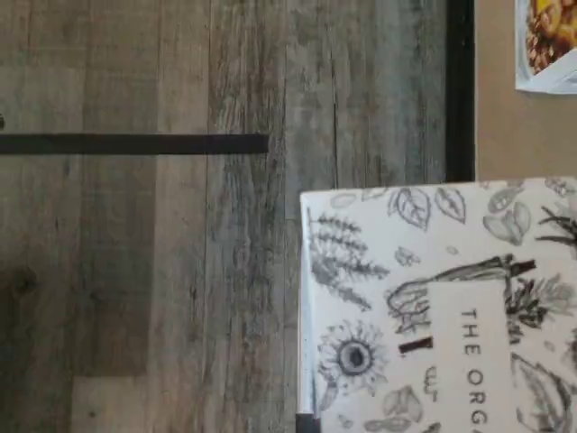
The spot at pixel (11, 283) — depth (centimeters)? 48.2 cm
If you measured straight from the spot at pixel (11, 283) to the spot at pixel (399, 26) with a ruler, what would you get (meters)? 0.428 m
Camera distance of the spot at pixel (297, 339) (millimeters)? 492 mm
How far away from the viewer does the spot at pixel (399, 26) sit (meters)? 0.526 m
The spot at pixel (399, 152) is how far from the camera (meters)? 0.515 m
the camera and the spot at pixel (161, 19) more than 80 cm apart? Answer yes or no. no
